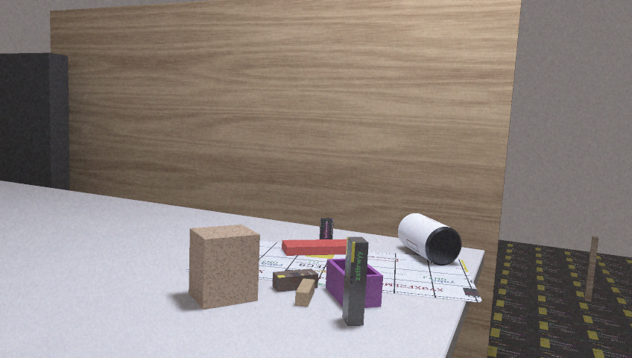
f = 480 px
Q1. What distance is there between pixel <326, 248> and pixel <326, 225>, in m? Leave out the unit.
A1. 0.060

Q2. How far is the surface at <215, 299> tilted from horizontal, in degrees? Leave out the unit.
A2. 90

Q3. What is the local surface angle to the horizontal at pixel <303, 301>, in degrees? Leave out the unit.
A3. 89

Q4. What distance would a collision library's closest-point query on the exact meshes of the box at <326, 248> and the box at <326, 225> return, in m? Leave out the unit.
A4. 0.005

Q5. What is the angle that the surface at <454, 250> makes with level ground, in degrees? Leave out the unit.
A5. 90

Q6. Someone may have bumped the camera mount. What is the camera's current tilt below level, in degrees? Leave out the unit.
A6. 7

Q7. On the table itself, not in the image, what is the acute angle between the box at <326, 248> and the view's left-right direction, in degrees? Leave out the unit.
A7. 14

